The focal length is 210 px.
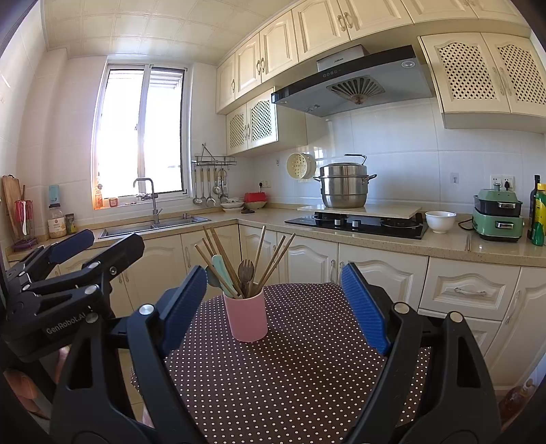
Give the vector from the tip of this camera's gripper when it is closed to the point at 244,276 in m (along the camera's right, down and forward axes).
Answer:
(-0.063, 0.102, 0.295)

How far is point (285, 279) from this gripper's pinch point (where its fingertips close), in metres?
1.141

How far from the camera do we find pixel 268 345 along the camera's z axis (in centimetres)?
36.3

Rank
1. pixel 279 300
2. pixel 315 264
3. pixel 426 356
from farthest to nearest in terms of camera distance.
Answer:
1. pixel 315 264
2. pixel 279 300
3. pixel 426 356

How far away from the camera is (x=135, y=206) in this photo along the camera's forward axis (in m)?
1.482

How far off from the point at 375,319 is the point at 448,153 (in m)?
1.299

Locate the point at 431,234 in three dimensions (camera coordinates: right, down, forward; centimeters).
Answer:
(67.3, 10.3, 71.3)

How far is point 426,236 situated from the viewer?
70.2 centimetres

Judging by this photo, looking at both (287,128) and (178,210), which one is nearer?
(287,128)

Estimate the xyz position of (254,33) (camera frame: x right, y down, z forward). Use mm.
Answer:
(-167, -1505, 1315)

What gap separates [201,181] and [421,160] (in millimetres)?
1787

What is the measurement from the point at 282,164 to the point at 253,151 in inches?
11.60

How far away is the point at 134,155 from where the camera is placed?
1522 millimetres

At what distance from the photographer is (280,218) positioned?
1433 millimetres

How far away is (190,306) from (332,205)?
43.95 inches

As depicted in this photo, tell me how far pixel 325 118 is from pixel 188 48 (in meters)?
1.456

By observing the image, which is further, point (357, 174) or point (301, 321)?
point (357, 174)

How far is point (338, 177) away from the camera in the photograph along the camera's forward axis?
1091 mm

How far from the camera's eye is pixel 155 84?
1.564 m

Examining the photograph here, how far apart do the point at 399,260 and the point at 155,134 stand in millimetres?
2055

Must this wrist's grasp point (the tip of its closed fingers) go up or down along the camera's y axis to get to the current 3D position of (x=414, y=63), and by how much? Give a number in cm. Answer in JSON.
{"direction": "up", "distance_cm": 66.1}

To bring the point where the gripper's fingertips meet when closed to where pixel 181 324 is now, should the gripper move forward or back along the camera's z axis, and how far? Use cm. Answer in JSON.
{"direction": "back", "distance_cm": 5.3}

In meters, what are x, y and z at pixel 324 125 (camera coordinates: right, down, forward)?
(0.390, -0.657, 1.516)

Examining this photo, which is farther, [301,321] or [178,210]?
[178,210]

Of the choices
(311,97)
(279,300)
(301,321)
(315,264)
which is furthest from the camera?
(311,97)

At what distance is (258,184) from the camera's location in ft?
7.352

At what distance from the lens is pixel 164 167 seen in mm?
1745
